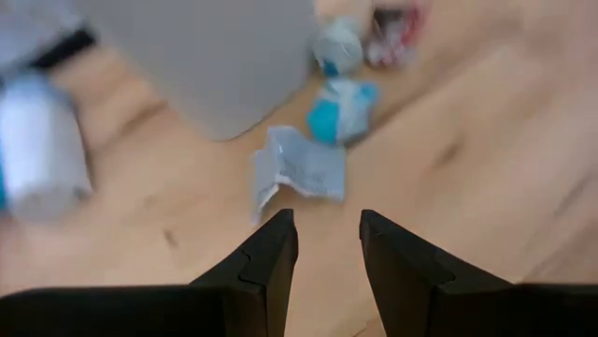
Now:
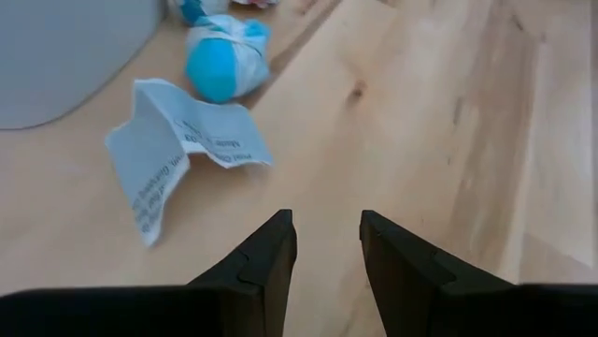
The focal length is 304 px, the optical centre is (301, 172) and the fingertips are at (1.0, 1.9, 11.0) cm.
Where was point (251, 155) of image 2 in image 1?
[328, 190]
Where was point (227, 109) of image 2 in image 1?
[329, 152]
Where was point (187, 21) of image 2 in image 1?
[326, 78]
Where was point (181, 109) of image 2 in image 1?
[293, 149]
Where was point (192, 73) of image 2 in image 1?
[310, 123]
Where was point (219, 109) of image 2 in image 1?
[324, 150]
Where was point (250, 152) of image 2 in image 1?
[328, 188]
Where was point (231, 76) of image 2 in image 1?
[333, 129]
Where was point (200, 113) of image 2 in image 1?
[307, 153]
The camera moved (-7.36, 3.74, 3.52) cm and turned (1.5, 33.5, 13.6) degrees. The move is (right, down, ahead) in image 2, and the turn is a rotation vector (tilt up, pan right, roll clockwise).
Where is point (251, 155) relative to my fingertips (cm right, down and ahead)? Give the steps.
Match in image 1: (328, 190)
Lens distortion: small
Without the rotation = (328, 190) rotated by (-1.5, -33.5, -13.6) degrees = (144, 217)
Disparity in x = 144 − 251 = -107 px
Pixels from centre = 144 − 301 = -157 px
Depth = (focal length × move right − pixels from centre × move ahead) ÷ disparity = (304 × (-7.36) − (-157) × 3.52) ÷ (-107) = (-2237.44 − (-552.64)) ÷ (-107) = -1684.8 ÷ (-107) = 15.7 cm
Right of the camera = (x − centre x) × depth ÷ focal length = (251 − 301) × 15.7 ÷ 304 = -2.6 cm
Down from the camera = (y − centre y) × depth ÷ focal length = (155 − 172) × 15.7 ÷ 304 = -0.9 cm
From the fingertips = (right, down, depth) − fingertips = (-2.6, -0.9, 15.7) − (1.0, 1.9, 11.0) = (-3.6, -2.8, 4.7) cm
Would closing now pinch that exact spot? no
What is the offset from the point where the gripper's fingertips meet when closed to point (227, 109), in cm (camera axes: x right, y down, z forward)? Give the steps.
Match in image 1: (329, 152)
Lens distortion: small
Without the rotation = (329, 152) rotated by (-1.5, -33.5, -13.6) degrees = (134, 175)
Disparity in x = 134 − 227 = -93 px
Pixels from centre = 134 − 301 = -167 px
Depth = (focal length × move right − pixels from centre × move ahead) ÷ disparity = (304 × (-7.36) − (-167) × 3.52) ÷ (-93) = (-2237.44 − (-587.84)) ÷ (-93) = -1649.6 ÷ (-93) = 17.7 cm
Right of the camera = (x − centre x) × depth ÷ focal length = (227 − 301) × 17.7 ÷ 304 = -4.3 cm
Down from the camera = (y − centre y) × depth ÷ focal length = (109 − 172) × 17.7 ÷ 304 = -3.7 cm
From the fingertips = (right, down, depth) − fingertips = (-4.3, -3.7, 17.7) − (1.0, 1.9, 11.0) = (-5.3, -5.6, 6.7) cm
Would closing now pinch that exact spot? no
